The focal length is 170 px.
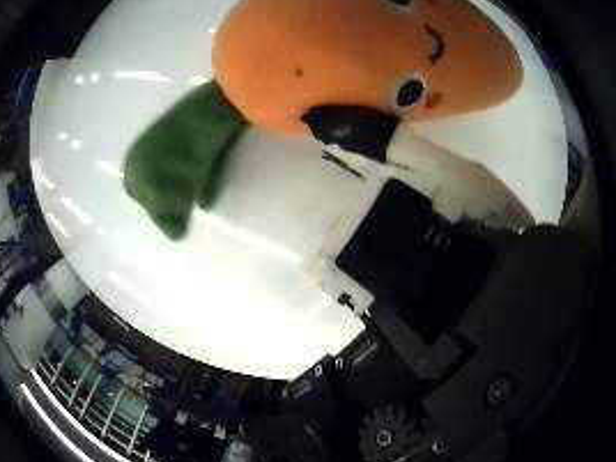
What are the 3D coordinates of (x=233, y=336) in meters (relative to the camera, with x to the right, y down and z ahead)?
(-0.073, 0.110, 0.149)

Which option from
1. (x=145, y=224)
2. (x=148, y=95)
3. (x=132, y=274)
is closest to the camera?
(x=148, y=95)

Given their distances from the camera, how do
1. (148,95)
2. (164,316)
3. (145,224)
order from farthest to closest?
(164,316) > (145,224) > (148,95)

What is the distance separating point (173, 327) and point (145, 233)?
13.4cm

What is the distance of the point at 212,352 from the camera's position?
0.559 feet

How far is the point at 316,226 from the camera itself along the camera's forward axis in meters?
0.10

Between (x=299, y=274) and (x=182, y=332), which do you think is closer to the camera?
(x=299, y=274)

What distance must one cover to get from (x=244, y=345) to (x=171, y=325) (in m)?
0.09

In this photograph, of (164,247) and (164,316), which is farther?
(164,316)

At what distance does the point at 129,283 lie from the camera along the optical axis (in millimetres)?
119

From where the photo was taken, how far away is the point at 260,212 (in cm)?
9.4

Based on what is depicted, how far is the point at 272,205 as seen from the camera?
3.64 inches

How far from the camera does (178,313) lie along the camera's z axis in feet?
0.45

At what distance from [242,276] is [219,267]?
18 millimetres

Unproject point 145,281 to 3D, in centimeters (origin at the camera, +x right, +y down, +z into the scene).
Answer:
(-15.2, 5.0, 11.7)

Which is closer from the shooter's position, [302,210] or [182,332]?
[302,210]

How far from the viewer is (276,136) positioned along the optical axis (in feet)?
0.25

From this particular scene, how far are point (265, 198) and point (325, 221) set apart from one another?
3.6 centimetres

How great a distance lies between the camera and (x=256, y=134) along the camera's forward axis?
0.248ft

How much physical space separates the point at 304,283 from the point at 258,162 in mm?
84

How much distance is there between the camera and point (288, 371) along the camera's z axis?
7.33 inches

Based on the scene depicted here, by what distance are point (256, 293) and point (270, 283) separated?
0.050ft

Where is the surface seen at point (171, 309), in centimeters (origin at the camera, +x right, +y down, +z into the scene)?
(-13.7, 8.3, 13.3)
